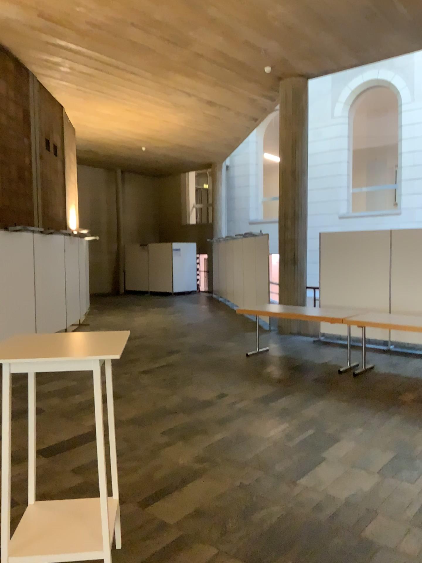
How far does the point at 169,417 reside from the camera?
175 inches

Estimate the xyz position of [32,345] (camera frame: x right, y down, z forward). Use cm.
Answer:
(-81, 32, 215)

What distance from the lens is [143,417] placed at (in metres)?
4.45

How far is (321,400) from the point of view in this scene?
4902 millimetres

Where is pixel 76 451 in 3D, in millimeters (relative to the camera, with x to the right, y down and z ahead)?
(-1057, 1392, 3723)

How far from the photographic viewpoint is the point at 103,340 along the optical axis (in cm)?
224

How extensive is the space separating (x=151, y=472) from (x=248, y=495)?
2.39 ft

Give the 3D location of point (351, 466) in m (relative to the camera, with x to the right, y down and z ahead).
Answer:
(1.04, 1.40, 3.44)

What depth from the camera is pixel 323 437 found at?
3.95m

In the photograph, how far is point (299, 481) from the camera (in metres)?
3.22

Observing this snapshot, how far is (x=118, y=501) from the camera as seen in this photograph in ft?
9.74

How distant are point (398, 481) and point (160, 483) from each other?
163 cm

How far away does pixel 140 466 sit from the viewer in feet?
11.3

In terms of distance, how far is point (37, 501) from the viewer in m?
2.72
